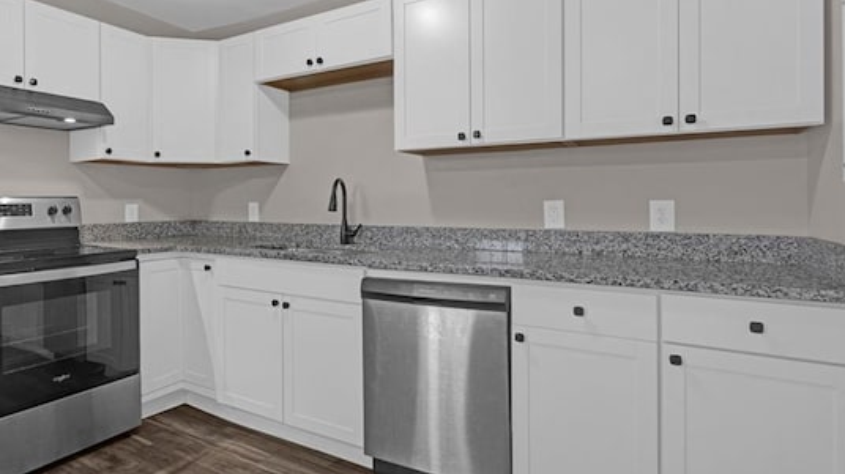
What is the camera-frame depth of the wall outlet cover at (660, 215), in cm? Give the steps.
Edge pixels: (662, 199), (662, 232)
Physical size across the view ~ 14.2 cm
Size in the image = 232 - 199 = 33 px
Focal length ~ 520 px
Depth = focal length * physical size / size in the image = 520 * 14.2 / 33 = 223.8 cm
